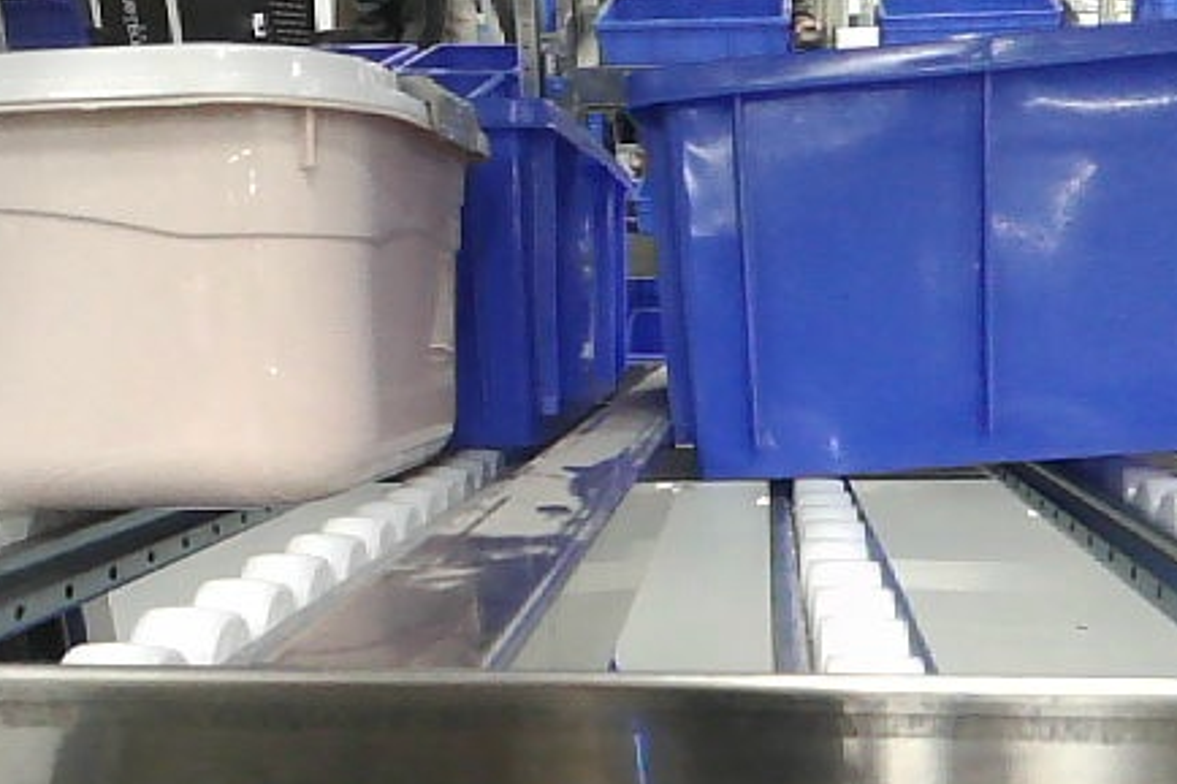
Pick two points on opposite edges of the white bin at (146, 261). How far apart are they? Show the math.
Real span ≈ 14.9 cm
Edge pixels: (146, 50), (146, 503)
Apparent span = 503 - 50 = 453 px
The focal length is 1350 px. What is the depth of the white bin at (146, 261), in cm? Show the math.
Depth = focal length · real span / apparent span = 1350 · 14.9 / 453 = 44.4 cm
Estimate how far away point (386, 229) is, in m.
0.489
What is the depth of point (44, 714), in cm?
21.2
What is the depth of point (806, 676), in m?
0.207
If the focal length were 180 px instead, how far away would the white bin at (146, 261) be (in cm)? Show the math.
Depth = focal length · real span / apparent span = 180 · 14.9 / 453 = 5.9 cm
